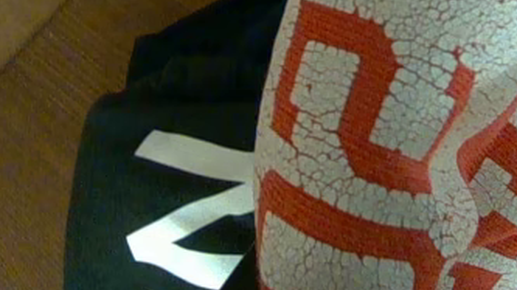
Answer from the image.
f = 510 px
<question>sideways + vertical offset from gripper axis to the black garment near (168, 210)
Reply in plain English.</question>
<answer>The alignment correction needed for the black garment near (168, 210) in the tool frame is 7 centimeters to the left and 7 centimeters down.</answer>
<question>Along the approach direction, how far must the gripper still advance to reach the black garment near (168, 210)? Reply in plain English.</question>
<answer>The approach-axis offset between the TCP and the black garment near (168, 210) is 9 centimeters.</answer>
